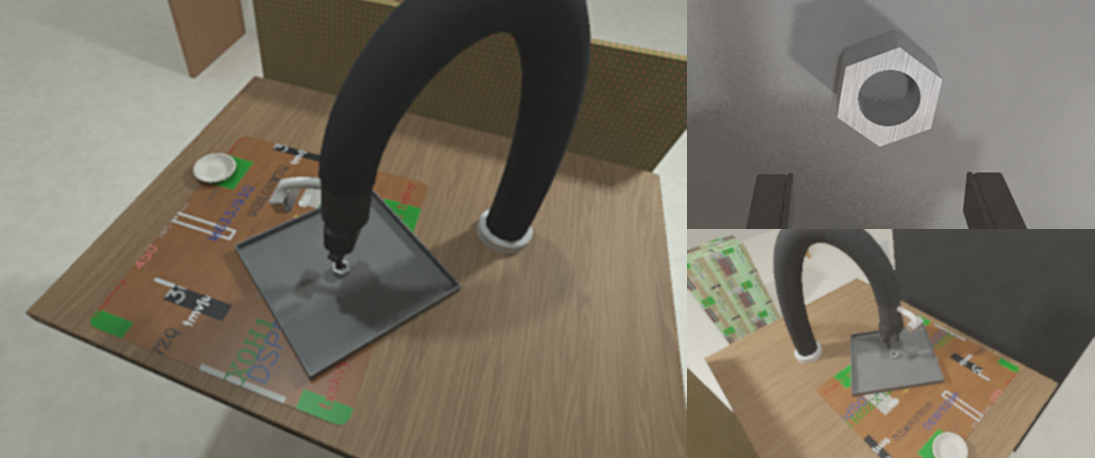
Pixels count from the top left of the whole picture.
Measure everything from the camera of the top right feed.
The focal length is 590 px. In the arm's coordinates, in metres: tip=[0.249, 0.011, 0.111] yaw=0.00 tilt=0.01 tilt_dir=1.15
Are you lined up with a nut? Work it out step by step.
Nut: at (899, 112)
Where the gripper would land: (866, 91)
Gap right in the picture ≈ 0.009 m
Gap up in the picture ≈ -0.003 m
Picture right, in the arm's axes = (cos(yaw), sin(yaw)) = (cos(0.00), sin(0.00)) = (1.000, 0.000)
Picture up, in the arm's axes = (-sin(yaw), cos(yaw)) = (0.000, 1.000)
Move = gap right × picture right + gap up × picture up = 0.009 × (1.000, 0.000) + (-0.003) × (0.000, 1.000) = (0.009, -0.003) m
Goal = tip + move = (0.249, 0.011) + (0.009, -0.003) = (0.258, 0.008) m
Length of the move = √(0.009² + (-0.003)²) = 0.009 m
Lined up (within 0.02 m)? 0.009 < 0.02, so yes
